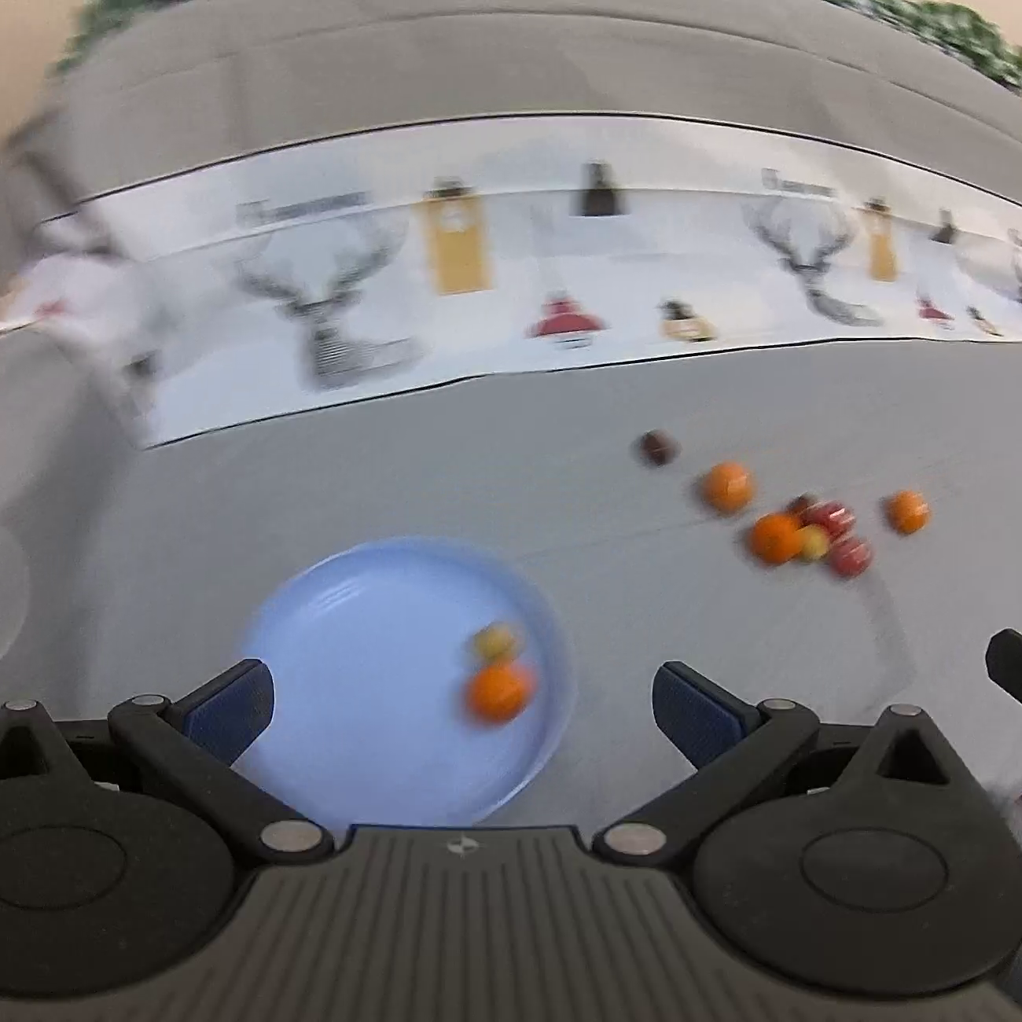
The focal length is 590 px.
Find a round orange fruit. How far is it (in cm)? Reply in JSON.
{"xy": [499, 693], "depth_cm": 31.2}
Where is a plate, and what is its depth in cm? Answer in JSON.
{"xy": [373, 736], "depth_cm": 32.3}
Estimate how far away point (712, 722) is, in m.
0.106
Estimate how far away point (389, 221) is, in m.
0.554
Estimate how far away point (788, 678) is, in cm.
32.9
